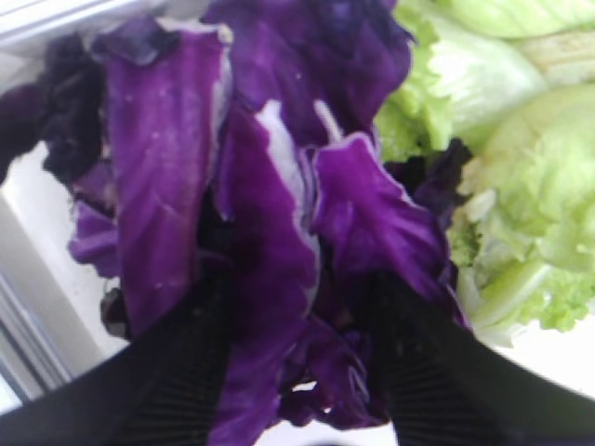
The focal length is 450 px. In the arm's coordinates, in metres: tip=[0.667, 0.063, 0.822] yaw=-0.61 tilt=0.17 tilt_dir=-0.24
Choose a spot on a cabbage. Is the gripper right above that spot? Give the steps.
Cabbage: pixel (271, 280)
Where the gripper would land: (302, 306)
Gap right in the picture ≈ -0.009 m
Gap up in the picture ≈ 0.011 m
Picture right, in the arm's axes = (cos(yaw), sin(yaw)) = (cos(-0.61), sin(-0.61)) = (0.820, -0.573)
Picture up, in the arm's axes = (-sin(yaw), cos(yaw)) = (0.573, 0.820)
Move = gap right × picture right + gap up × picture up = -0.009 × (0.820, -0.573) + 0.011 × (0.573, 0.820) = (-0.001, 0.014) m
New position = tip + move = (0.667, 0.063) + (-0.001, 0.014) = (0.666, 0.077) m
Distance to move = √((-0.001)² + 0.014²) = 0.014 m
Lined up (within 0.02 m)? 0.014 < 0.02, so yes
